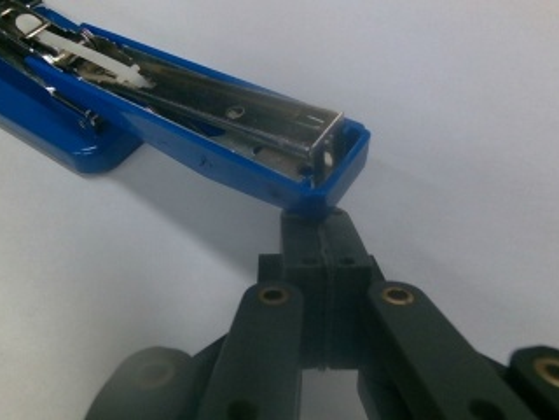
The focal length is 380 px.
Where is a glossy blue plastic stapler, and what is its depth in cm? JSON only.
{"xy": [88, 91], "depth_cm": 11.8}
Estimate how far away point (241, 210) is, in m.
0.130
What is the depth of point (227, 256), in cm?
12.2
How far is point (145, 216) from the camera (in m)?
0.129
